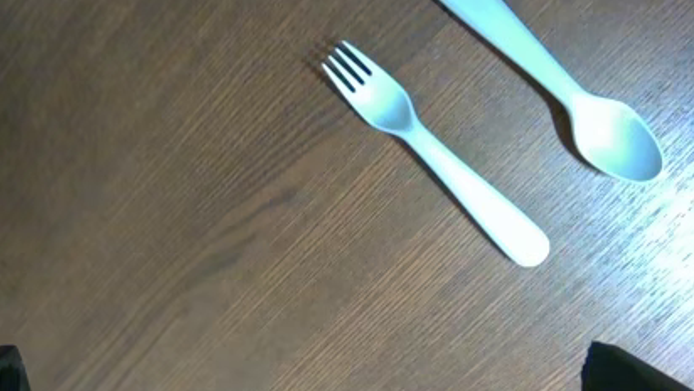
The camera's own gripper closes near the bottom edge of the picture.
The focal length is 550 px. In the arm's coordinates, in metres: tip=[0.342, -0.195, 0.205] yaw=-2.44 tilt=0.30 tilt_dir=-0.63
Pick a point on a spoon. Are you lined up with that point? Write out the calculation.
Spoon: at (617, 144)
Spot straight below the gripper: (322, 187)
Gap right in the picture ~ 0.154 m
Gap up in the picture ~ 0.027 m
Picture right, in the arm's axes = (cos(yaw), sin(yaw)) = (cos(-2.44), sin(-2.44)) = (-0.764, -0.645)
Picture up, in the arm's axes = (-sin(yaw), cos(yaw)) = (0.645, -0.764)
Move = gap right * picture right + gap up * picture up = 0.154 * (-0.764, -0.645) + 0.027 * (0.645, -0.764) = (-0.100, -0.120) m
Goal = tip + move = (0.342, -0.195) + (-0.100, -0.120) = (0.242, -0.315) m
Length of the move = sqrt((-0.100)**2 + (-0.120)**2) = 0.156 m
Lined up (within 0.02 m)? 0.156 >= 0.02, so no
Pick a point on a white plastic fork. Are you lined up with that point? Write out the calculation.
White plastic fork: at (376, 96)
Spot straight below the gripper: (322, 187)
Gap right in the picture ~ 0.028 m
Gap up in the picture ~ 0.050 m
Picture right, in the arm's axes = (cos(yaw), sin(yaw)) = (cos(-2.44), sin(-2.44)) = (-0.764, -0.645)
Picture up, in the arm's axes = (-sin(yaw), cos(yaw)) = (0.645, -0.764)
Move = gap right * picture right + gap up * picture up = 0.028 * (-0.764, -0.645) + 0.050 * (0.645, -0.764) = (0.011, -0.056) m
Goal = tip + move = (0.342, -0.195) + (0.011, -0.056) = (0.353, -0.251) m
Length of the move = sqrt(0.011**2 + (-0.056)**2) = 0.057 m
Lined up (within 0.02 m)? 0.057 >= 0.02, so no
